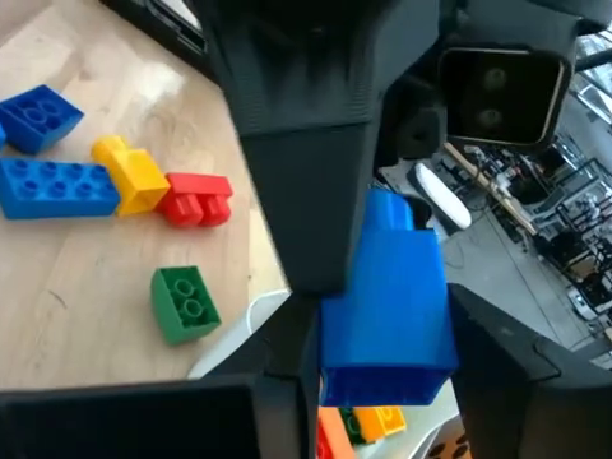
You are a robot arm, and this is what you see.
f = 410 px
The image puts the spot at pixel x=254, y=73 at a depth of 9.3 cm.
The depth of the spot at pixel x=174, y=253 is 33.2 cm.
From the lens, the spot at pixel x=277, y=323 is about 8.2 cm away.
A straight line from the spot at pixel x=254, y=73 to the spot at pixel x=441, y=307 would be 6.8 cm long.
